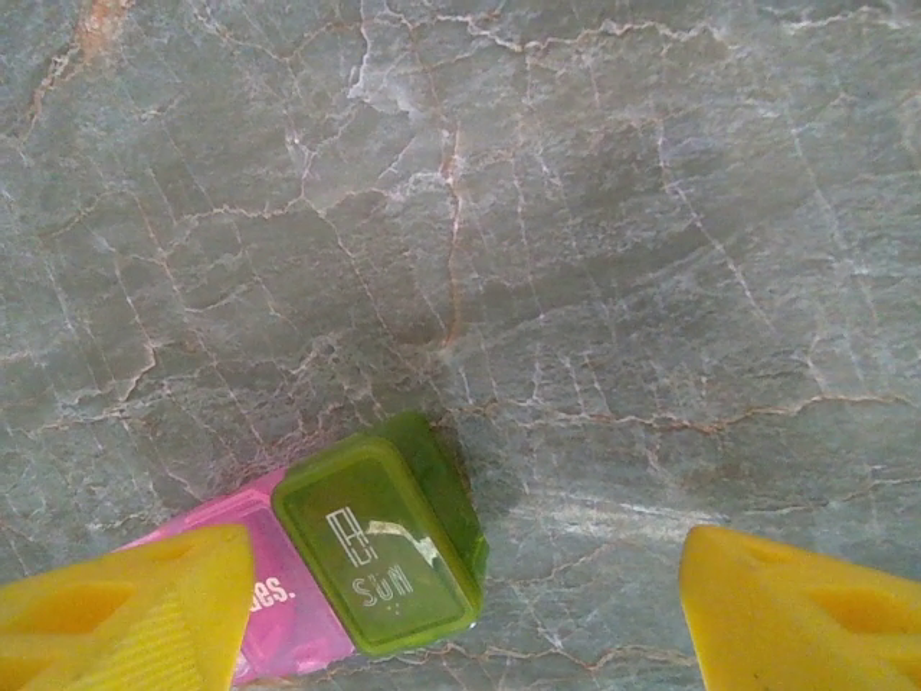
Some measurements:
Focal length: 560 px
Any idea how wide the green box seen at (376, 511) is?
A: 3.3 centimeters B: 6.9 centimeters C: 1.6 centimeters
A
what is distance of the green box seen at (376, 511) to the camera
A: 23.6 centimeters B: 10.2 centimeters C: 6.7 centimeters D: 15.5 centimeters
B
